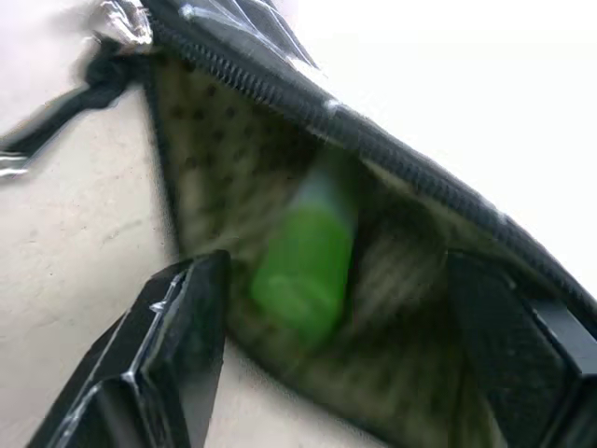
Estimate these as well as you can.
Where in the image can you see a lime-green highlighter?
(304, 266)
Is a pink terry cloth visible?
no
